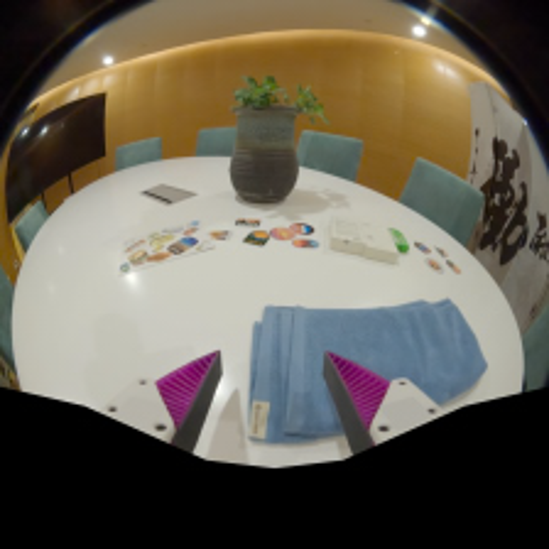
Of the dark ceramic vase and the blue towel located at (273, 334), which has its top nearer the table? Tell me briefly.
It's the blue towel.
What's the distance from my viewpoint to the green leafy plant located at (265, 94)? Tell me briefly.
Maybe 38.2 cm.
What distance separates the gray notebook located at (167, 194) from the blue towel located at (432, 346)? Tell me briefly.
My estimate is 85.4 cm.
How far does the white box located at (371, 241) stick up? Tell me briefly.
It's 2.9 cm tall.
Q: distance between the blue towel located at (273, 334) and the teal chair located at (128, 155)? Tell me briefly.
Approximately 210.7 cm.
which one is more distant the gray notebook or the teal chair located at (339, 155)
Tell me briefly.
Probably the teal chair.
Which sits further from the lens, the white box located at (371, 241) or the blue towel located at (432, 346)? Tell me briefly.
I think the white box.
